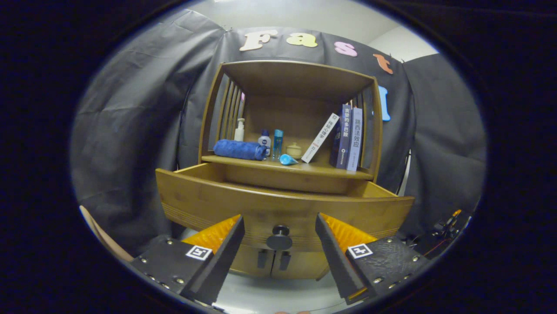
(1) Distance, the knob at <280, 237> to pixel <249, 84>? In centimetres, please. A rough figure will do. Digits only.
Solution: 67
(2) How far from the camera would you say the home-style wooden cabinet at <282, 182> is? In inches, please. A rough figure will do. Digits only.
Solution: 19
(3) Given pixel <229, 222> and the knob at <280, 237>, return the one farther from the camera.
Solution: knob at <280, 237>
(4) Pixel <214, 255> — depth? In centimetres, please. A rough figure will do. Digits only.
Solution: 7
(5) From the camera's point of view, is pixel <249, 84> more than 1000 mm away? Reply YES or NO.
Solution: NO
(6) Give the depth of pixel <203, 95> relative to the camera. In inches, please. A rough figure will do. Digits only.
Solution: 26
